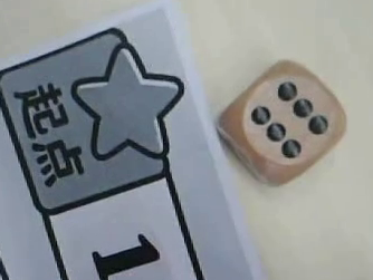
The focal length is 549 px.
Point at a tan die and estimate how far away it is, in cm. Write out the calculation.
Pixel: (281, 122)
Opposite edges: (250, 84), (316, 160)
Size in pixels = √((316 - 250)² + (160 - 84)²) = 101 px
True size ≈ 2.9 cm
Distance from the camera = focal length × true size / size in pixels = 549 × 2.9 / 101 = 15.8 cm
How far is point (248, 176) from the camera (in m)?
0.189
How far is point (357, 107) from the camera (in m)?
0.185
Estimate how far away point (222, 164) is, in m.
0.190
